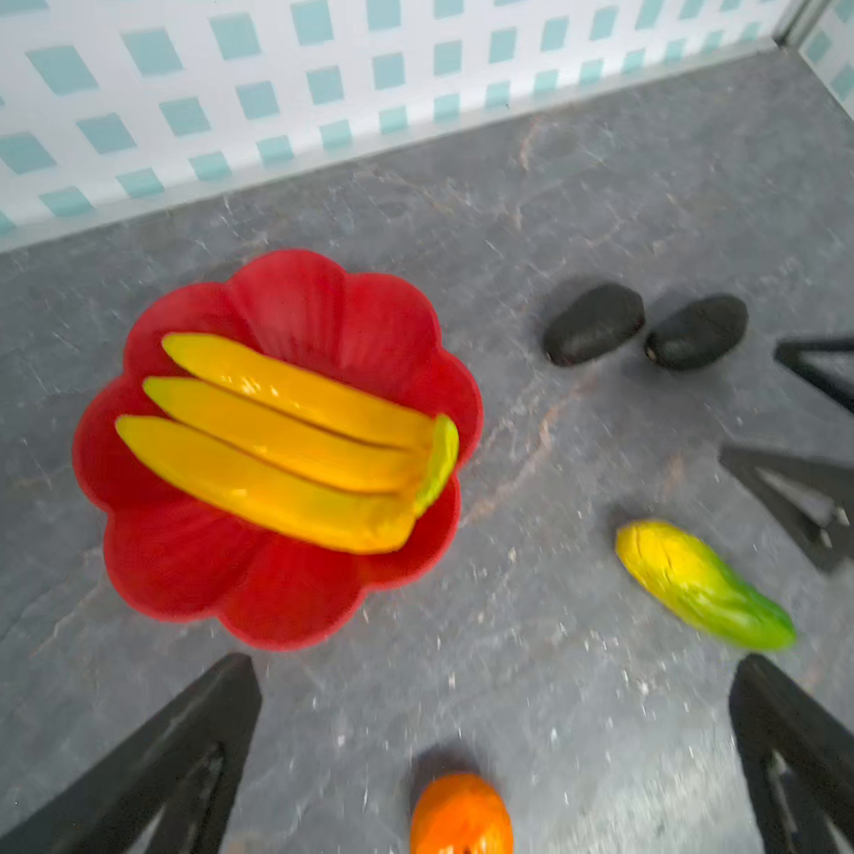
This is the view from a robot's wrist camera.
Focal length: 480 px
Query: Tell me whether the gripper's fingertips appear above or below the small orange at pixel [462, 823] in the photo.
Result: above
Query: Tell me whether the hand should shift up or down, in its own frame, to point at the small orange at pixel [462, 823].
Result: down
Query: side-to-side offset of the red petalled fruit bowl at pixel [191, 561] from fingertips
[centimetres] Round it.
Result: 19 cm to the left
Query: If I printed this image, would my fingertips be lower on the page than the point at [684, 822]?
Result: no
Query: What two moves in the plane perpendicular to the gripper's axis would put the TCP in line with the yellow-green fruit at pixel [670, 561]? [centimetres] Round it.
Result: 13 cm to the right; 14 cm down
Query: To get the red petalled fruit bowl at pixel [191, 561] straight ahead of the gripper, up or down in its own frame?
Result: down
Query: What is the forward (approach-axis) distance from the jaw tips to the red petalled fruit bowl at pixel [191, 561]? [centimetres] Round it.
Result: 17 cm
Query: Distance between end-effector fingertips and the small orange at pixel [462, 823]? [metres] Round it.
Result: 0.24 m
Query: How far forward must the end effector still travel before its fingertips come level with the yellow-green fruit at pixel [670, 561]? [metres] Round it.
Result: 0.19 m
